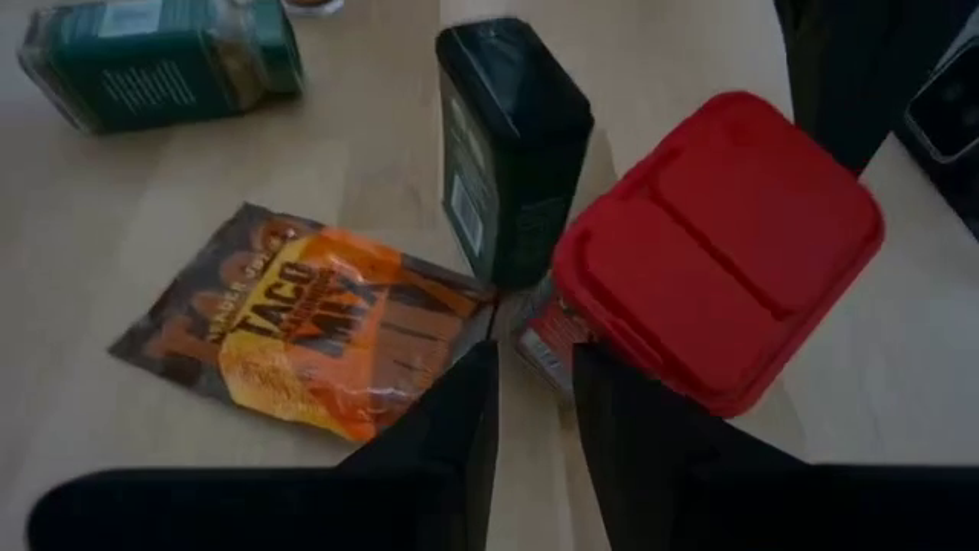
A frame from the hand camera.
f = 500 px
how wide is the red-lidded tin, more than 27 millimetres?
yes
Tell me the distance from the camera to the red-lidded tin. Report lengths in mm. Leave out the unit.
96
